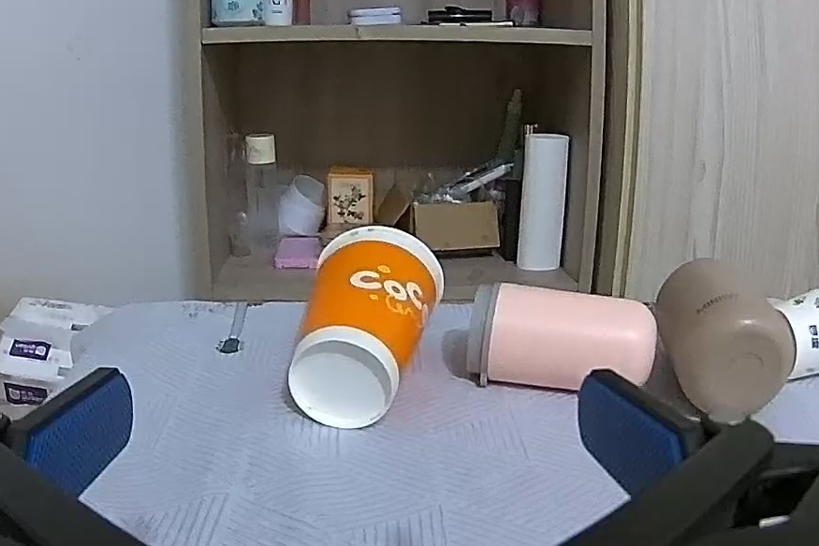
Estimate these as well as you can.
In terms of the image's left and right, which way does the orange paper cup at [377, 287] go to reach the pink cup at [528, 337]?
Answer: right
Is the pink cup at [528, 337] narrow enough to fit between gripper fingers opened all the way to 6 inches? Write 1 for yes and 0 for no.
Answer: 1
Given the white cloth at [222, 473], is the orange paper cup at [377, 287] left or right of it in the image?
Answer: right
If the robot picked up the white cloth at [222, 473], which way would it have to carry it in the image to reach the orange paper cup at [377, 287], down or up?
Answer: up
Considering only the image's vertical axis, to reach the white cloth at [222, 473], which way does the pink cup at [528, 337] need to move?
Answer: down
